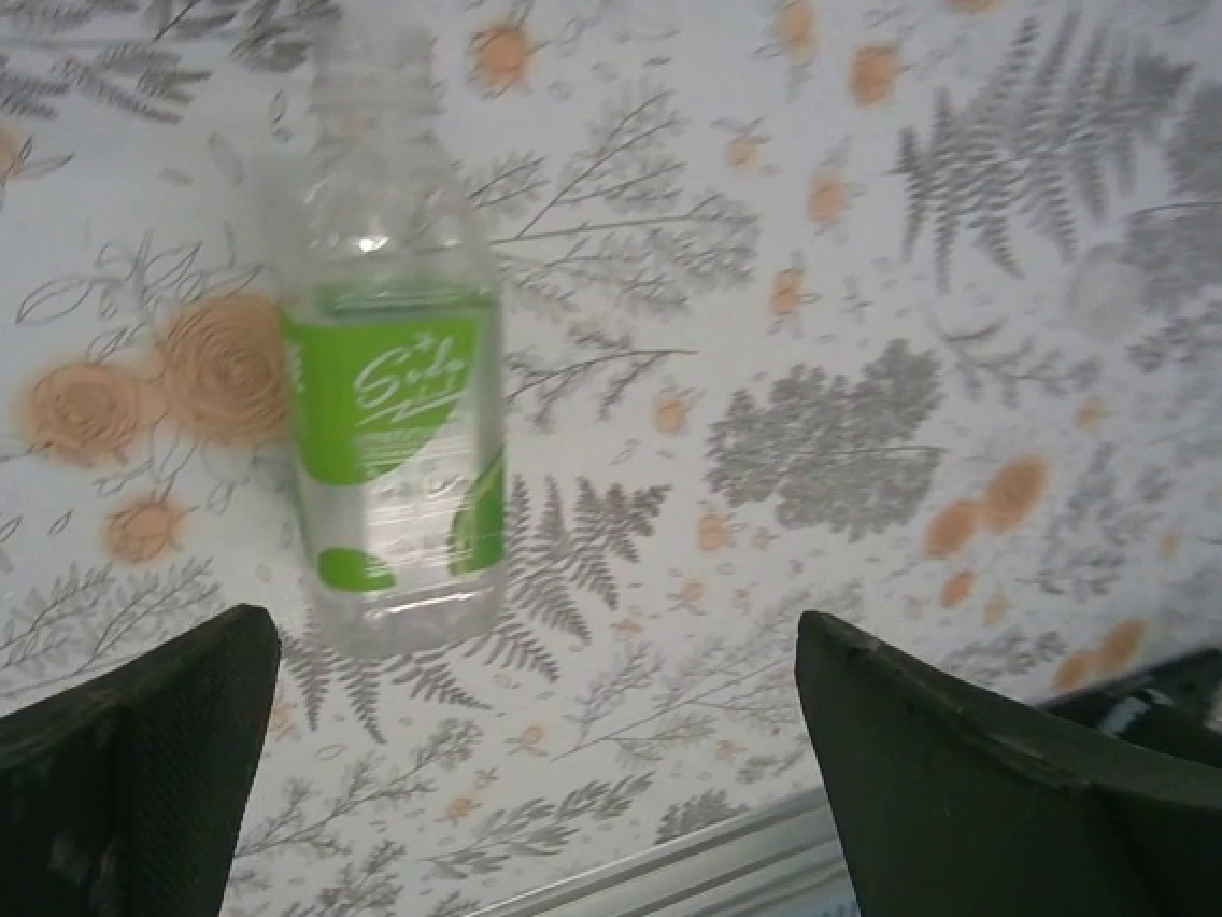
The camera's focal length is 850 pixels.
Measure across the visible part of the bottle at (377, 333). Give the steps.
Real size ≈ 5.3 cm
Endpoints: (286, 344), (500, 319)
Size in the image = √((500 - 286)² + (344 - 319)²) = 215 px
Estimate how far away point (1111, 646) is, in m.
0.507
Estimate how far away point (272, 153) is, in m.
0.229
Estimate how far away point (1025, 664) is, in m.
0.476
